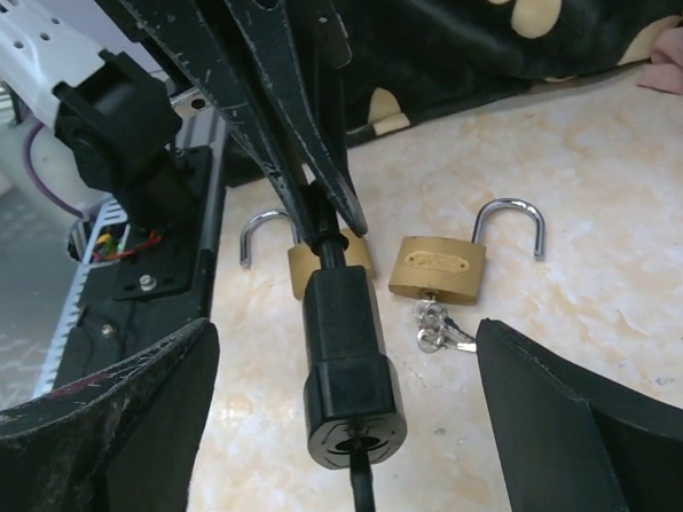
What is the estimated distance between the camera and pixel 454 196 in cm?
43.9

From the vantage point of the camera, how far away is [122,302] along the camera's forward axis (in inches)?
16.93

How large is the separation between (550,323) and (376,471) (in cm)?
15.7

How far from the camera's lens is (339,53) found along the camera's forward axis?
0.663ft

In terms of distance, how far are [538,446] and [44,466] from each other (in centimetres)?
8.7

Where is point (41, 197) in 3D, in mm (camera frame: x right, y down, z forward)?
(-330, -64, 560)

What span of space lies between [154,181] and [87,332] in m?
0.137

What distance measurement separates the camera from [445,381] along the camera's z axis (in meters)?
0.330

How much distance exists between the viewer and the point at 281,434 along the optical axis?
1.088ft

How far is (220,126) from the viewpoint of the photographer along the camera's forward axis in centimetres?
57.5

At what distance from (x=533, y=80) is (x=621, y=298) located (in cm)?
27.2

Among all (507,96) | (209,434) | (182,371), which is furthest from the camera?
(507,96)

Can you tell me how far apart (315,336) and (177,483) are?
4.9cm

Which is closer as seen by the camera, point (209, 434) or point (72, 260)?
point (209, 434)

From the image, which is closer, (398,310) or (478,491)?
(478,491)

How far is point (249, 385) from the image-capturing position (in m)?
0.361

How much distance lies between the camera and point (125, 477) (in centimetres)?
9.0

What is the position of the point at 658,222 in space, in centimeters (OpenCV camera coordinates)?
(24.9, -2.6, 37.5)

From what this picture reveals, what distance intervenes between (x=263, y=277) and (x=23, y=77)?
0.736 feet

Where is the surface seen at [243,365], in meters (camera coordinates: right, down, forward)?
(-0.073, 0.082, 0.372)

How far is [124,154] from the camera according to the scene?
384mm

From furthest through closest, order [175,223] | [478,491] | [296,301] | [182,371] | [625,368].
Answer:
1. [175,223]
2. [296,301]
3. [625,368]
4. [478,491]
5. [182,371]

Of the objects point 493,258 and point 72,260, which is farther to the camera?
point 72,260
